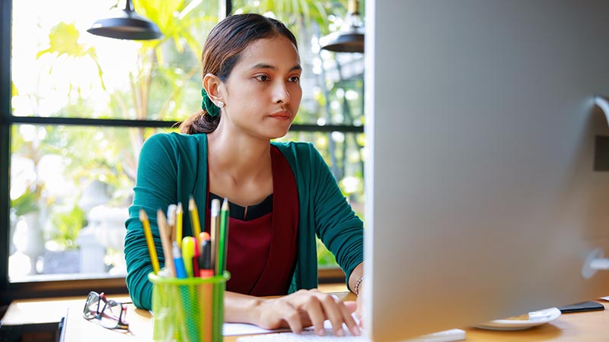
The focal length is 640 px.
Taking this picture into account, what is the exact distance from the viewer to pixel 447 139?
664 mm

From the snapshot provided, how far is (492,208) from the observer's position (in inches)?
27.4

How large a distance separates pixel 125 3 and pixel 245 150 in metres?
0.85

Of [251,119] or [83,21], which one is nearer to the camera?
[251,119]

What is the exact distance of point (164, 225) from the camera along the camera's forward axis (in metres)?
0.77

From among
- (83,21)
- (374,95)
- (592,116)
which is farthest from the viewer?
(83,21)

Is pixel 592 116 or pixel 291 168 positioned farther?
pixel 291 168

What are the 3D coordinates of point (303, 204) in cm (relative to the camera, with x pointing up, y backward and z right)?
(-8, -161, 0)

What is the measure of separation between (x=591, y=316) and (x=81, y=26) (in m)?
2.53

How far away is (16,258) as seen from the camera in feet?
9.29

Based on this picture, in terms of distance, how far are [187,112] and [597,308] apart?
2358mm

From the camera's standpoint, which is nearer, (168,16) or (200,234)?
(200,234)

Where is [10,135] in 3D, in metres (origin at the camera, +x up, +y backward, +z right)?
(0.13, -2.45, -1.12)

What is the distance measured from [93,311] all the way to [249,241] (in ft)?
1.62

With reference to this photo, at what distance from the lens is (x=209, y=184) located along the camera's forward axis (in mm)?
1510

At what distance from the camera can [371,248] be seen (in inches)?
25.0

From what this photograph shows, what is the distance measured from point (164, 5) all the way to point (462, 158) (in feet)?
8.44

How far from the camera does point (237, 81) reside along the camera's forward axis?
151 centimetres

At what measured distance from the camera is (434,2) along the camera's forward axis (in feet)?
2.12

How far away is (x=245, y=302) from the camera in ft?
3.35

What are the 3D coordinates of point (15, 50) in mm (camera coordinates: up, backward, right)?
(497, -2654, -1190)

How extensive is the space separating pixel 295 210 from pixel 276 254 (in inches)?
4.8

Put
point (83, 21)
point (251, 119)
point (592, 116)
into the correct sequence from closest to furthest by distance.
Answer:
point (592, 116)
point (251, 119)
point (83, 21)
